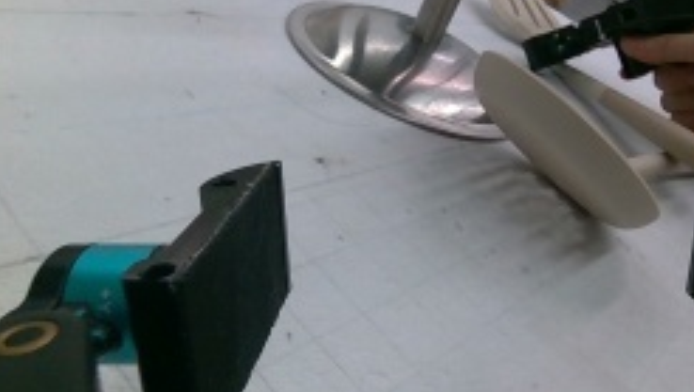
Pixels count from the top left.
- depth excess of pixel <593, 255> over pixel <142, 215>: 7.1 cm.
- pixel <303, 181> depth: 22.8 cm.
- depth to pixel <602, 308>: 22.9 cm.
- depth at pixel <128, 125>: 21.9 cm.
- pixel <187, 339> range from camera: 6.6 cm.
